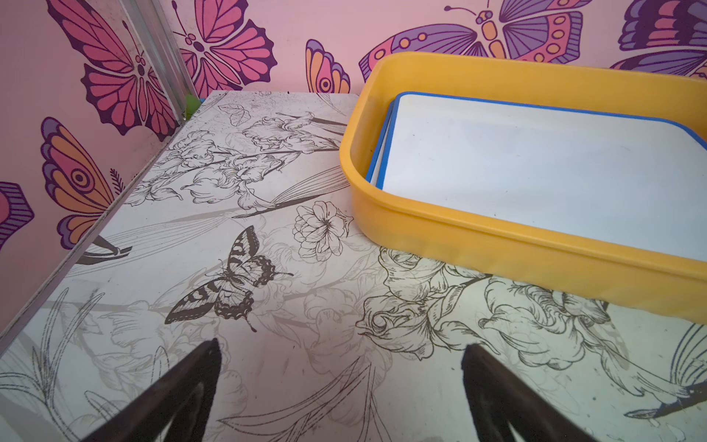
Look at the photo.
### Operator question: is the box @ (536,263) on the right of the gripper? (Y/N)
Y

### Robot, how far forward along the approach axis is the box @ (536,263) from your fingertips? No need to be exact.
Roughly 7 cm

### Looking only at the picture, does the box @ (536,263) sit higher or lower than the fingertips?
Higher

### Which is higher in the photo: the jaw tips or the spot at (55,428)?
The jaw tips

